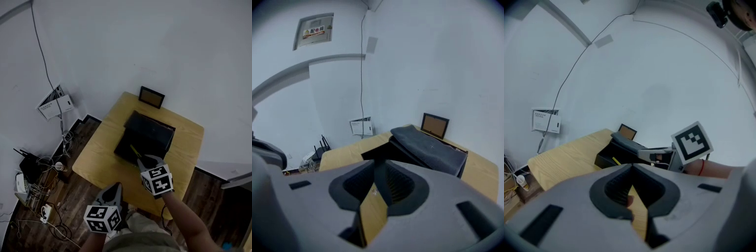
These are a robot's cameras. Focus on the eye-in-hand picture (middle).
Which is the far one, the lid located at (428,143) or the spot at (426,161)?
The lid located at (428,143)
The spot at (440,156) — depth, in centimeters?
14.7 cm
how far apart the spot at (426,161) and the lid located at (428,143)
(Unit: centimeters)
7.1 cm
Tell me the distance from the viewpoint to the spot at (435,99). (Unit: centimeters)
32.3 cm
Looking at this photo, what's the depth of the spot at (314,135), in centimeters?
81.1 cm
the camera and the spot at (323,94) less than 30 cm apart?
No
